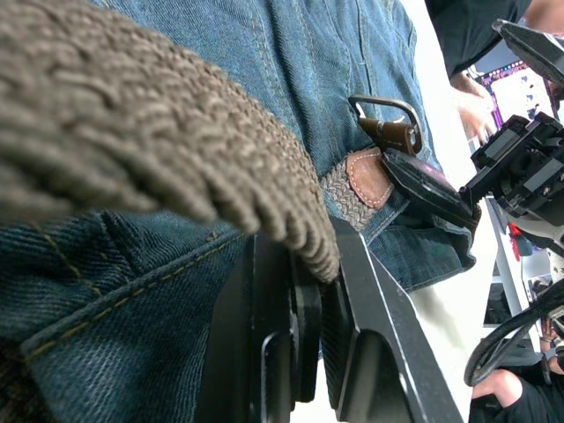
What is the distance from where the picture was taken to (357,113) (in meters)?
0.213

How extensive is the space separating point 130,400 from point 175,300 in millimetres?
23

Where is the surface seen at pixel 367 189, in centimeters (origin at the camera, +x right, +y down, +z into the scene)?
(4.4, -1.0, 17.5)

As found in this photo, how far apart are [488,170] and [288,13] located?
0.146 meters

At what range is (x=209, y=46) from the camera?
0.440ft

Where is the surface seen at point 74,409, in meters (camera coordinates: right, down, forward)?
(-0.039, 0.038, 0.066)

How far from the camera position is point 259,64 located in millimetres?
157

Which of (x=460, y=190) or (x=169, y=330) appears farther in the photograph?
(x=460, y=190)

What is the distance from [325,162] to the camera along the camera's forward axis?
0.174 meters

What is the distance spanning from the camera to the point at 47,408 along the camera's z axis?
6.6 centimetres

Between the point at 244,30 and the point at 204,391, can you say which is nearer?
the point at 204,391

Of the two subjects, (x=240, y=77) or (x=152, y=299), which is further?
(x=240, y=77)

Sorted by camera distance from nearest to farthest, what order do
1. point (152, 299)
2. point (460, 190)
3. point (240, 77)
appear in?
point (152, 299), point (240, 77), point (460, 190)

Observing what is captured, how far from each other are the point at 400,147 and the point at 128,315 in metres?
0.169

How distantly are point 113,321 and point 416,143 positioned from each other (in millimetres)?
185

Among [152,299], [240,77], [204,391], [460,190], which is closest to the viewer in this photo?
[204,391]

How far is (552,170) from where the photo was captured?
7.15 inches

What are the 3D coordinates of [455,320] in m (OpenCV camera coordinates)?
(0.163, 0.103, 0.322)

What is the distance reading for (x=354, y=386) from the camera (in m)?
0.062

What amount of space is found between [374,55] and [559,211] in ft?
0.625

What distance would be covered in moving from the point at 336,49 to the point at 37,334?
8.37 inches

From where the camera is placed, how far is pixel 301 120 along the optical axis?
0.170 metres

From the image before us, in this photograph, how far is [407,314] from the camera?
0.204 ft
